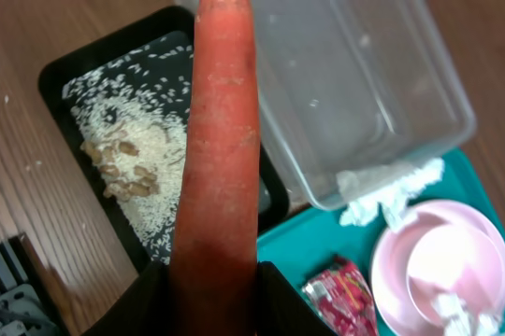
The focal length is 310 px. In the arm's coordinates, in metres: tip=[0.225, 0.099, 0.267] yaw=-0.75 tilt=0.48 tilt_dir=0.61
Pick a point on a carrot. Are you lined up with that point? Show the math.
Carrot: at (213, 258)
Spot straight below the gripper: (208, 276)
Offset right in the picture ≈ 0.000 m
Offset up in the picture ≈ 0.010 m
Picture right, in the arm's axes = (cos(yaw), sin(yaw)) = (cos(-0.75), sin(-0.75)) = (0.732, -0.682)
Picture up, in the arm's axes = (-sin(yaw), cos(yaw)) = (0.682, 0.732)
Move = offset right * picture right + offset up * picture up = 0.000 * (0.732, -0.682) + 0.010 * (0.682, 0.732) = (0.007, 0.007) m
Goal = tip + move = (0.225, 0.099) + (0.007, 0.007) = (0.232, 0.106) m
Length of the move = sqrt(0.007^2 + 0.007^2) = 0.010 m
Lined up (within 0.02 m)? 0.010 < 0.02, so yes
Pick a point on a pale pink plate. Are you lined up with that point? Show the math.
Pale pink plate: at (438, 213)
Spot straight below the gripper: (208, 276)
Offset right in the picture ≈ 0.314 m
Offset up in the picture ≈ -0.013 m (measured in the arm's xy plane; from this camera angle, the point appears above the landing spot)
Picture right, in the arm's axes = (cos(yaw), sin(yaw)) = (cos(-0.75), sin(-0.75)) = (0.732, -0.682)
Picture up, in the arm's axes = (-sin(yaw), cos(yaw)) = (0.682, 0.732)
Move = offset right * picture right + offset up * picture up = 0.314 * (0.732, -0.682) + (-0.013) * (0.682, 0.732) = (0.221, -0.224) m
Goal = tip + move = (0.225, 0.099) + (0.221, -0.224) = (0.446, -0.125) m
Length of the move = sqrt(0.221^2 + (-0.224)^2) = 0.315 m
Lined up (within 0.02 m)? 0.315 >= 0.02, so no
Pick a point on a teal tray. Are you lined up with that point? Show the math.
Teal tray: at (300, 245)
Spot straight below the gripper: (208, 276)
Offset right in the picture ≈ 0.144 m
Offset up in the picture ≈ -0.057 m (measured in the arm's xy plane; from this camera angle, the point appears above the landing spot)
Picture right, in the arm's axes = (cos(yaw), sin(yaw)) = (cos(-0.75), sin(-0.75)) = (0.732, -0.682)
Picture up, in the arm's axes = (-sin(yaw), cos(yaw)) = (0.682, 0.732)
Move = offset right * picture right + offset up * picture up = 0.144 * (0.732, -0.682) + (-0.057) * (0.682, 0.732) = (0.067, -0.140) m
Goal = tip + move = (0.225, 0.099) + (0.067, -0.140) = (0.292, -0.041) m
Length of the move = sqrt(0.067^2 + (-0.140)^2) = 0.155 m
Lined up (within 0.02 m)? 0.155 >= 0.02, so no
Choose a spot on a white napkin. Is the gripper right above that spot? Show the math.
White napkin: at (392, 196)
Spot straight below the gripper: (208, 276)
Offset right in the picture ≈ 0.246 m
Offset up in the picture ≈ 0.008 m
Picture right, in the arm's axes = (cos(yaw), sin(yaw)) = (cos(-0.75), sin(-0.75)) = (0.732, -0.682)
Picture up, in the arm's axes = (-sin(yaw), cos(yaw)) = (0.682, 0.732)
Move = offset right * picture right + offset up * picture up = 0.246 * (0.732, -0.682) + 0.008 * (0.682, 0.732) = (0.186, -0.162) m
Goal = tip + move = (0.225, 0.099) + (0.186, -0.162) = (0.411, -0.063) m
Length of the move = sqrt(0.186^2 + (-0.162)^2) = 0.247 m
Lined up (within 0.02 m)? 0.247 >= 0.02, so no
